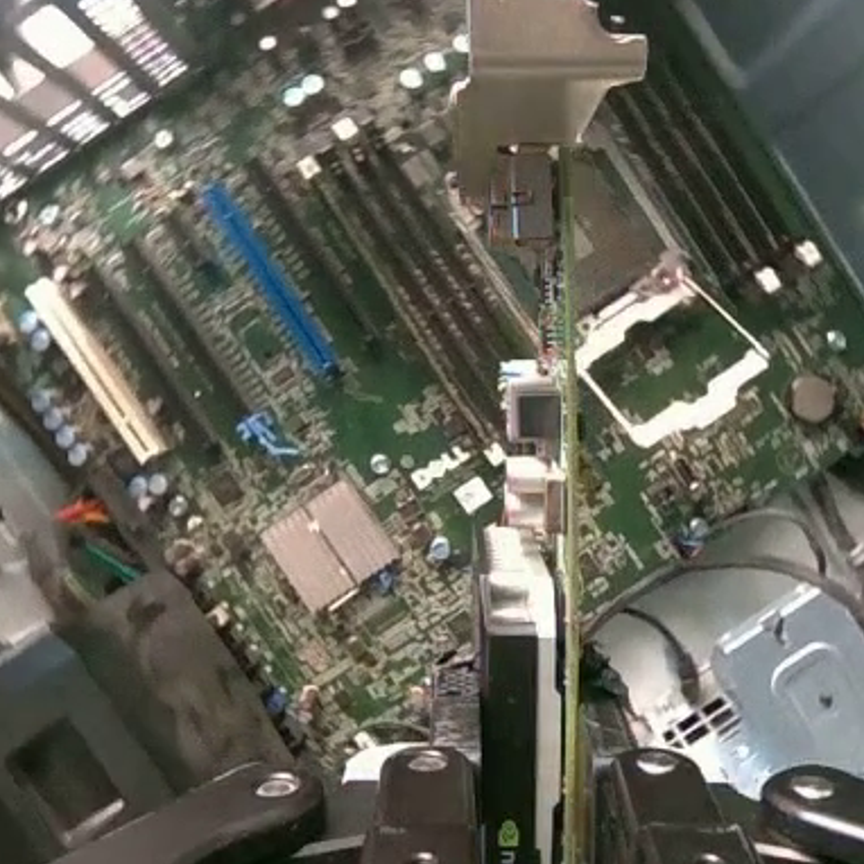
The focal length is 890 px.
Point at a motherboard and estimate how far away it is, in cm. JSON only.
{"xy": [265, 322], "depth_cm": 38.0}
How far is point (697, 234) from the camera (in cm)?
38.0
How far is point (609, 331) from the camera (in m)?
0.37
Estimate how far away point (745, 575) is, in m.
0.40
